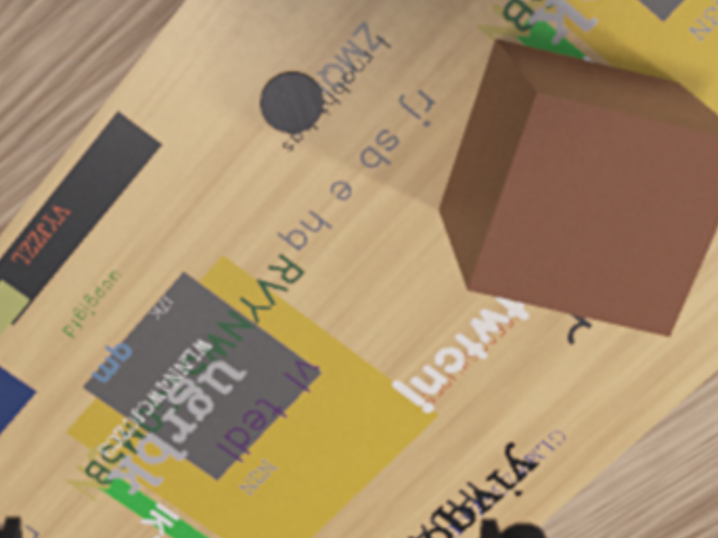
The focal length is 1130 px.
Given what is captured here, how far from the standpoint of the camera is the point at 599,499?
431mm

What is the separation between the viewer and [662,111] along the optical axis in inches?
12.54

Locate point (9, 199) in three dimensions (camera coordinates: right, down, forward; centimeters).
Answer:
(-11.7, -2.3, 36.5)

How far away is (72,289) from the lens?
1.250 feet

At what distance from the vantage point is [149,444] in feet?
1.344

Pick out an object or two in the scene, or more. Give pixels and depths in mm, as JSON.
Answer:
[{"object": "coin", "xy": [292, 101], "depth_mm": 356}, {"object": "cube", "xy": [589, 189], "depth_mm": 313}]

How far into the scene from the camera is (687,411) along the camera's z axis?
417mm

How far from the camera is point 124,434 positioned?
0.407 m

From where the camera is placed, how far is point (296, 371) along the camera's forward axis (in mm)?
400

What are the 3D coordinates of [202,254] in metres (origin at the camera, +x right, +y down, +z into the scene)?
(-0.053, -0.005, 0.379)

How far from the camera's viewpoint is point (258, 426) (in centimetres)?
40.9

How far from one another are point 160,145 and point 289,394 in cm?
10.3
